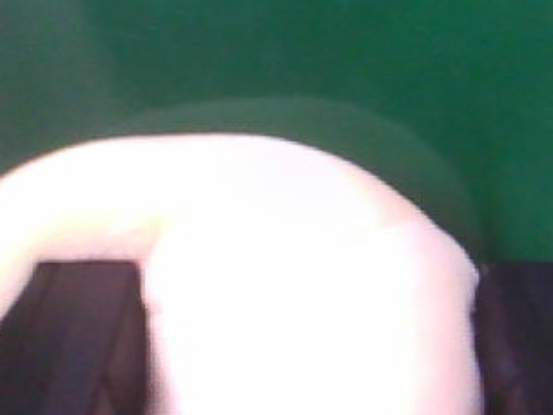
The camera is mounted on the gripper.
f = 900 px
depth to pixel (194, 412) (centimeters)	10
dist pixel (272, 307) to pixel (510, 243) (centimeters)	4
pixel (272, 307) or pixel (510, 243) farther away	pixel (510, 243)
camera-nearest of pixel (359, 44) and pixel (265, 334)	pixel (265, 334)
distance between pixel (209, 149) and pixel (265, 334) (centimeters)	3
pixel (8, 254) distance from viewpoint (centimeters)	12
